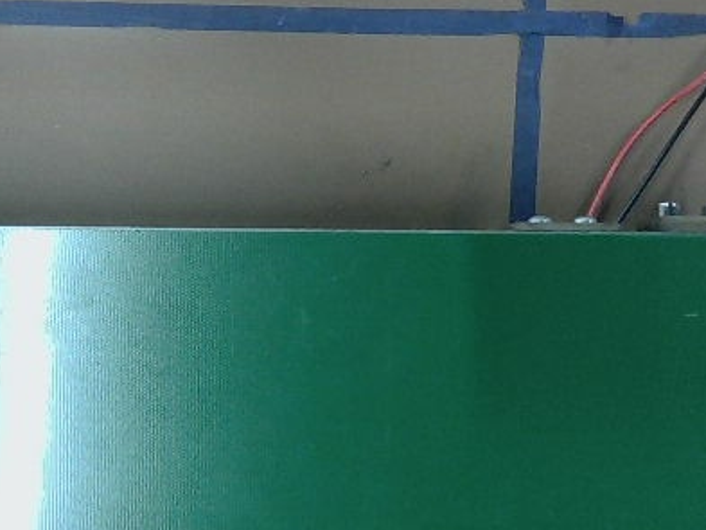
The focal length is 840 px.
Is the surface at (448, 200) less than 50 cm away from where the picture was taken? yes
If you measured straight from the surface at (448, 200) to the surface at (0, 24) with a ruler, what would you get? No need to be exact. 20 cm
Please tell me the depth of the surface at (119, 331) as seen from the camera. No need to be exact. 27 cm
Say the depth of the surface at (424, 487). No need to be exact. 27 cm
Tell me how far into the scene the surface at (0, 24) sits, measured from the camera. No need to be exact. 35 cm
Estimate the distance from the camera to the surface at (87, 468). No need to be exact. 27 cm
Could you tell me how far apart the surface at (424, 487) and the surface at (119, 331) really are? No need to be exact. 11 cm
